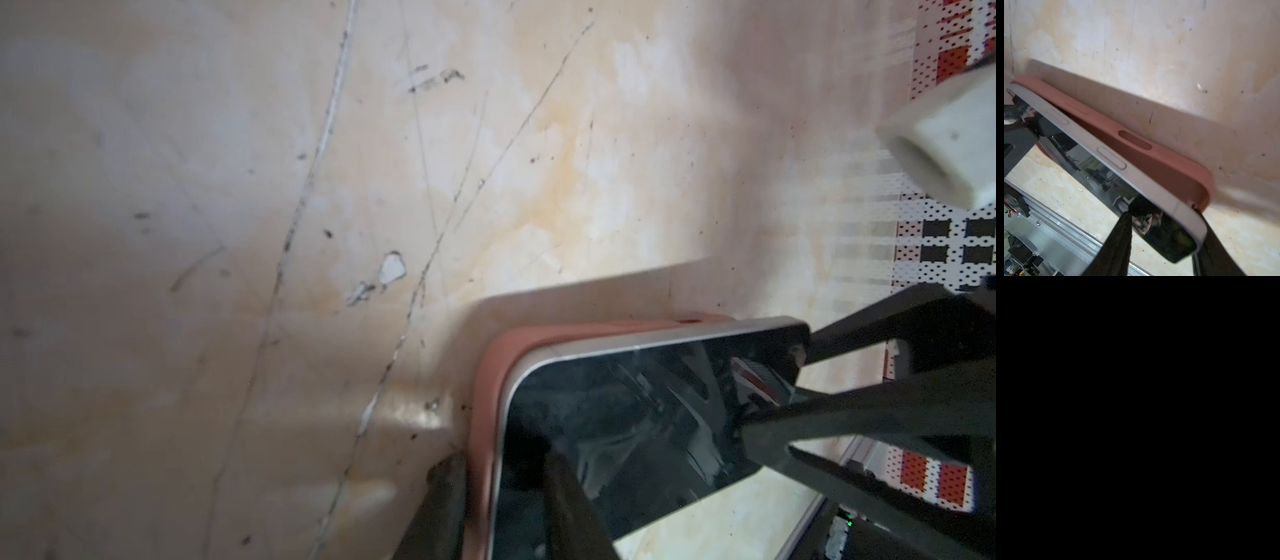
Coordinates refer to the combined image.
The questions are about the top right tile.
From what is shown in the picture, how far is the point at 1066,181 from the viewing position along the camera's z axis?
0.636 ft

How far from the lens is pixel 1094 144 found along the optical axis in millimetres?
78

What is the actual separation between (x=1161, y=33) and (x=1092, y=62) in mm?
44

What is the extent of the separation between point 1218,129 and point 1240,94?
0.058 ft

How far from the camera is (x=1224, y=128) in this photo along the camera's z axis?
68mm

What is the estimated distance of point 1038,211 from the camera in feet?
1.073

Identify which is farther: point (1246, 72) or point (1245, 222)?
point (1245, 222)

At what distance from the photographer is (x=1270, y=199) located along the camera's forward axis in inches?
2.87

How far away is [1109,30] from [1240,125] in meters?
0.074

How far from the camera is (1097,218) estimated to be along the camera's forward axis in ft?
0.664

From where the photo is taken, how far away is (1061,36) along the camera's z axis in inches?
3.62

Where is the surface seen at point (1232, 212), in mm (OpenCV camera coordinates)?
(56, 43, 90)

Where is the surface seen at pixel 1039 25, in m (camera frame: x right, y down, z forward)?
(-0.058, -0.061, 0.097)

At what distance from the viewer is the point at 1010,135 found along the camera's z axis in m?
0.117

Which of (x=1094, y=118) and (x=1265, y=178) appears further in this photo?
(x=1094, y=118)

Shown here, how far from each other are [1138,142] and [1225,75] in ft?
0.180

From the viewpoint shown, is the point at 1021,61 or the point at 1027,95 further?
the point at 1021,61
